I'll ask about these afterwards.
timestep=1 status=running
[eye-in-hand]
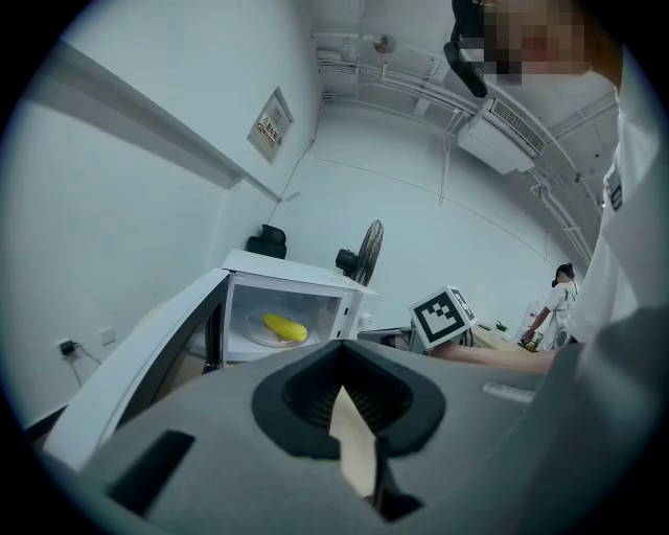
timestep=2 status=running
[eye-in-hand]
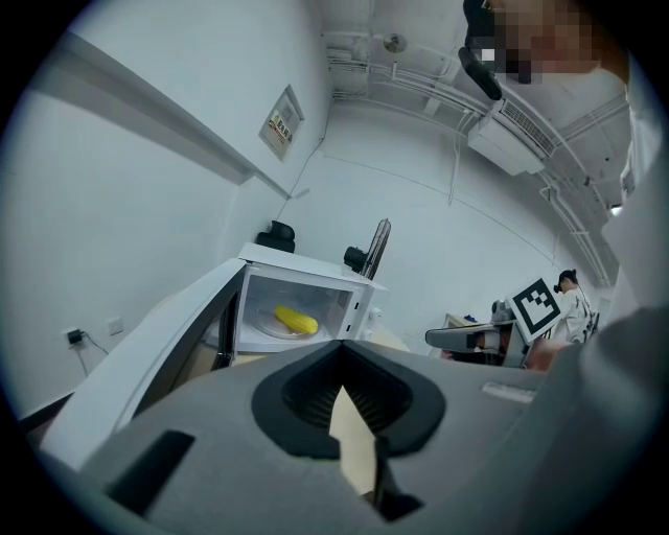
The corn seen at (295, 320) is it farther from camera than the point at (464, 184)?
No
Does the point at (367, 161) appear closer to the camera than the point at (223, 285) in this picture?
No
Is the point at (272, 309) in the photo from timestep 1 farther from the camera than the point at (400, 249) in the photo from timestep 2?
No
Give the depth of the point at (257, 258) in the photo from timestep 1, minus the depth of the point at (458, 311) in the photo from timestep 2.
-48.8 inches
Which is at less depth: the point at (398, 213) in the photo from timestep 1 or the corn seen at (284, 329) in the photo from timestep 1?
The corn seen at (284, 329) in the photo from timestep 1
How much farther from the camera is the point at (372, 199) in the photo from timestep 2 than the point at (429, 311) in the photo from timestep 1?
58.3 inches
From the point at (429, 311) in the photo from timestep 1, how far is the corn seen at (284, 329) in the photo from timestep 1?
15.1 inches
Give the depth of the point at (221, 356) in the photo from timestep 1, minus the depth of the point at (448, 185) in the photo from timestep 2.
-51.5 inches
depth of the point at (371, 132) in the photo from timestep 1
62.9 inches
